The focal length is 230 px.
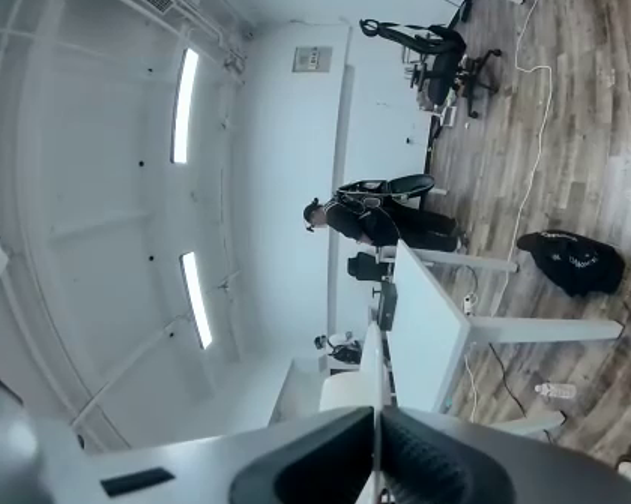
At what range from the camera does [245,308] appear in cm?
405.1

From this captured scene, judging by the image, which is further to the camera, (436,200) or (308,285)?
(308,285)

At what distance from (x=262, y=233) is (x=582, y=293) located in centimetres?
373.1

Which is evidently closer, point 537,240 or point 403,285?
point 537,240

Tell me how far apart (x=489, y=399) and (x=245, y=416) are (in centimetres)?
309.1

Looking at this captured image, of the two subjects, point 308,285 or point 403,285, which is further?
point 308,285

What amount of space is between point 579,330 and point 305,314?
3738 millimetres

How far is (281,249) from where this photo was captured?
12.194 ft

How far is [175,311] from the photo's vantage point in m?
2.82

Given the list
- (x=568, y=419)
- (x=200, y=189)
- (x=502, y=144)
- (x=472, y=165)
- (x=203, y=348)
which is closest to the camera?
(x=568, y=419)

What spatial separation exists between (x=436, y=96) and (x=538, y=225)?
4.841 ft

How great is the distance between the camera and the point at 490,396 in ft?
3.14

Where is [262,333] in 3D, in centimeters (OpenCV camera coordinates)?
(-102.7, 146.8, 410.1)

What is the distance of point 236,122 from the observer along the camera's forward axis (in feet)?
11.15

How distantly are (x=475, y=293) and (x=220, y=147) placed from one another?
353.9 centimetres

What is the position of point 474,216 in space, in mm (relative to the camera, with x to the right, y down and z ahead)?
(1278, -345, 1606)

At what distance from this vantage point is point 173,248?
2.84m

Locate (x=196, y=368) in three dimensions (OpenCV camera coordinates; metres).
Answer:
(-1.825, 1.594, 3.024)

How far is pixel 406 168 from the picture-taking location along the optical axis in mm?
3208

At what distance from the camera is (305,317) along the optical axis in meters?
3.87

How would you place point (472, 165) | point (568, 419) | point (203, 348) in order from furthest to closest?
point (203, 348), point (472, 165), point (568, 419)

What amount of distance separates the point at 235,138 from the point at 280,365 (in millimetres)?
3702

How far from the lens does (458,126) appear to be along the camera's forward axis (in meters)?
2.07
